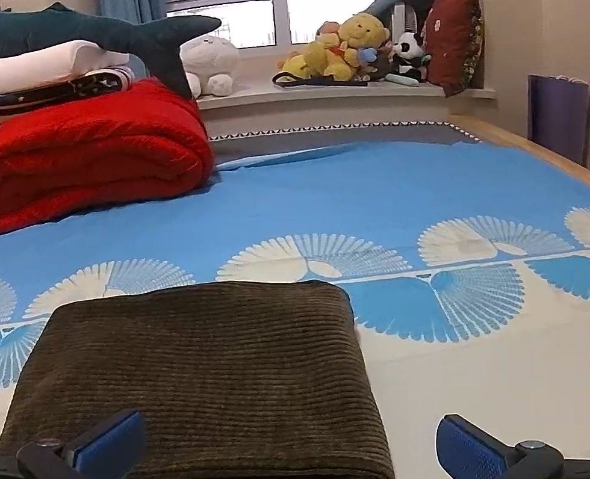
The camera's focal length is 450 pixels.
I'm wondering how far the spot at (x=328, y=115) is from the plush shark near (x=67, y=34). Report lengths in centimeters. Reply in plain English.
From the plush shark near (x=67, y=34) to the spot at (x=328, y=115) it is 83.3 centimeters.
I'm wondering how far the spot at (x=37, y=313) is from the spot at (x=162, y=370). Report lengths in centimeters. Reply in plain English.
From the spot at (x=162, y=370) to the spot at (x=37, y=313) it is 34.0 centimeters.
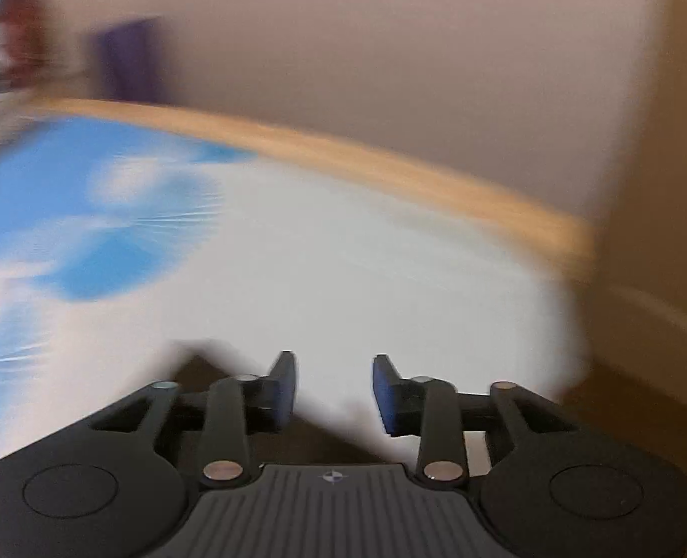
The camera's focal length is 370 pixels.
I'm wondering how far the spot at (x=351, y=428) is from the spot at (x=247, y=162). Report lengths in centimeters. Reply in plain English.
From the spot at (x=247, y=162) to the spot at (x=351, y=428) it is 38.9 centimeters.
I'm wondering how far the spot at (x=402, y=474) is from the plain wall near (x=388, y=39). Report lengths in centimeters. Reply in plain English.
From the plain wall near (x=388, y=39) to the spot at (x=402, y=474) it is 81.7 centimeters.
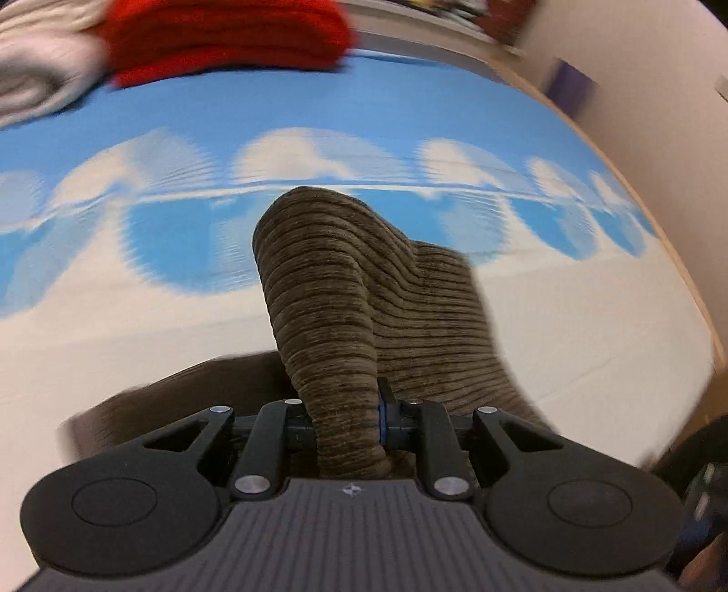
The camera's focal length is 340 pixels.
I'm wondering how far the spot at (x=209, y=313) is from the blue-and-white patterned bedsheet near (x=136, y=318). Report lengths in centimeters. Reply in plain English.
From the blue-and-white patterned bedsheet near (x=136, y=318) to the spot at (x=209, y=313) it is 7.7 centimeters.
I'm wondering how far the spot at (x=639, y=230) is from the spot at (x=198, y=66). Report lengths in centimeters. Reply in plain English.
From the spot at (x=198, y=66) to the spot at (x=639, y=230) it is 115.8 centimeters.
